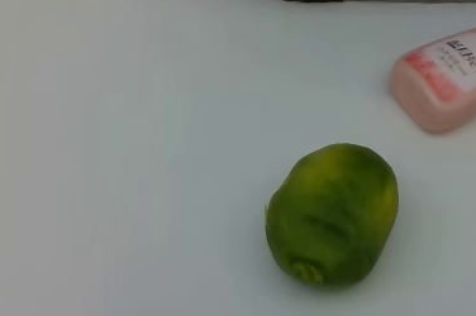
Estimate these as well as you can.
Input: Is it accurate to tell a viewer of this photo that the green fruit at 332,215 sits on the left side of the pink bottle at 467,75?
Output: yes
Input: Sweeping your eyes across the image from right to left, which do you reach first, the green fruit at 332,215 or the pink bottle at 467,75?
Output: the pink bottle
